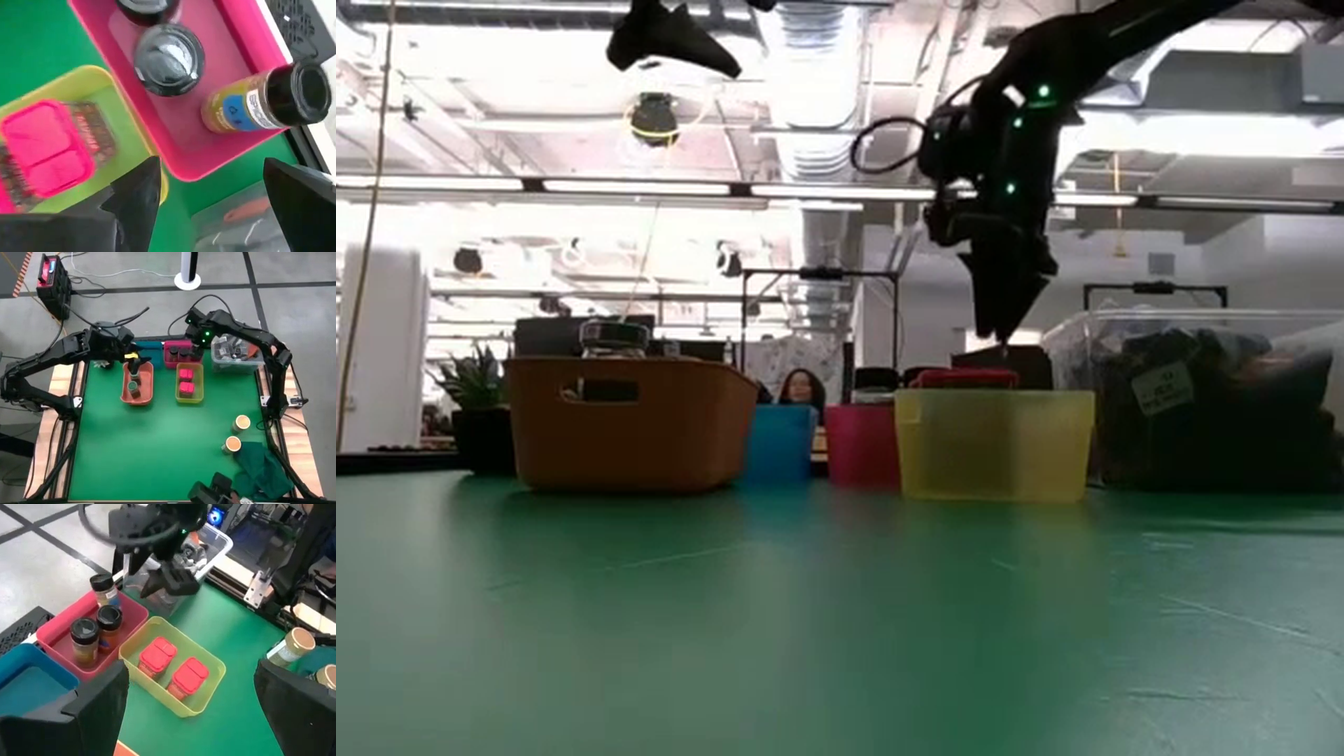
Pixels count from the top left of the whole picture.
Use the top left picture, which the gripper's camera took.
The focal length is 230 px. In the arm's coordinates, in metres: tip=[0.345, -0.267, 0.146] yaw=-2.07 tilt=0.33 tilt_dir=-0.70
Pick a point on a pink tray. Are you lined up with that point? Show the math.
Pink tray: pixel (246, 35)
Spot straight below the gripper: (194, 139)
Gap right in the image: about 0.047 m
Gap up in the image: about 0.102 m
Image right, in the arm's axes = (cos(yaw), sin(yaw)) = (cos(-2.07), sin(-2.07)) = (-0.479, -0.878)
Image up, in the arm's axes = (-sin(yaw), cos(yaw)) = (0.878, -0.479)
Move = gap right * image right + gap up * image up = 0.047 * (-0.479, -0.878) + 0.102 * (0.878, -0.479) = (0.067, -0.090) m
Goal = tip + move = (0.345, -0.267) + (0.067, -0.090) = (0.412, -0.357) m
Distance to move = sqrt(0.067^2 + (-0.090)^2) = 0.112 m
Lined up (within 0.02 m)? 0.112 >= 0.02, so no
